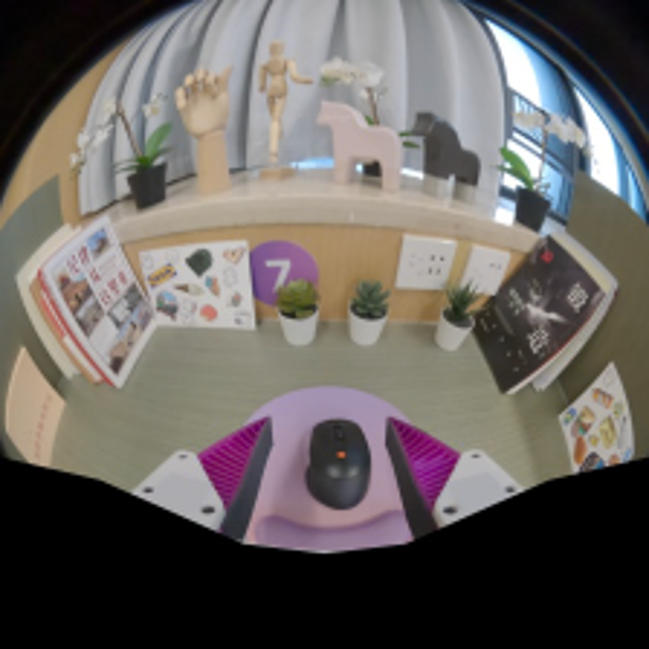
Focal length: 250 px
[request] How far off is the tabletop @ (175, 407) from whoever took this picture? A rough figure will do. Tell me briefly.
[reply] Depth: 299 millimetres.
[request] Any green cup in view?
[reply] No
[request] What's the z-distance of the small black computer mouse from the camera? A rough figure will do. Tell me briefly.
[reply] Looks like 217 millimetres.
[request] Checking: how far is the dark pot @ (149, 183) from pixel (294, 236)? A rough figure will do. Answer in a sentence.
[reply] My estimate is 299 millimetres.
[request] Is a purple round sign visible?
[reply] Yes
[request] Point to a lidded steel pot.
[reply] I don't see a lidded steel pot.
